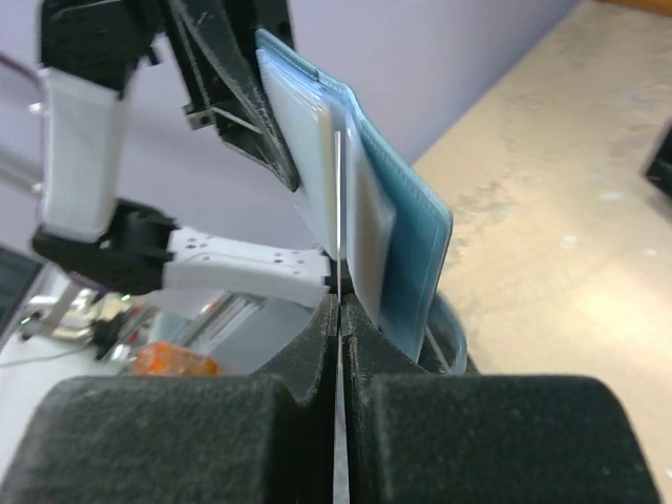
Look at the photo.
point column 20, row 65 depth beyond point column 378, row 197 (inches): 15.7
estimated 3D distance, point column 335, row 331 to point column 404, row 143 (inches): 28.2
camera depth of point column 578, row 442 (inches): 1.2
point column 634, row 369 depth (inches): 15.4
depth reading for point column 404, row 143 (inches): 30.4
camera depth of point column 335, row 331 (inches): 4.1
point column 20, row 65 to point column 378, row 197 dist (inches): 25.3
